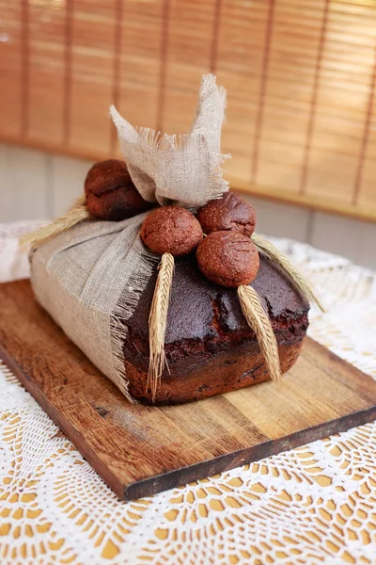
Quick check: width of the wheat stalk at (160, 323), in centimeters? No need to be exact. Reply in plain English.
Width-wise, the wheat stalk at (160, 323) comes in at 1 cm.
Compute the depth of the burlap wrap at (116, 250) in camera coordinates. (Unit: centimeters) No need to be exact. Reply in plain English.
The camera is separated from the burlap wrap at (116, 250) by 67 cm.
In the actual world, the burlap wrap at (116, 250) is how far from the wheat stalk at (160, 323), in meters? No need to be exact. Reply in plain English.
The 3D distance between the burlap wrap at (116, 250) and the wheat stalk at (160, 323) comes to 0.08 m.
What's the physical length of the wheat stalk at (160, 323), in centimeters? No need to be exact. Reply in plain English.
Measured along its longest side, the wheat stalk at (160, 323) is about 9 cm.
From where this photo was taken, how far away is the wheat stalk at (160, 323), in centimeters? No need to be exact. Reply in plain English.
The wheat stalk at (160, 323) lies at roughly 61 cm from the camera.
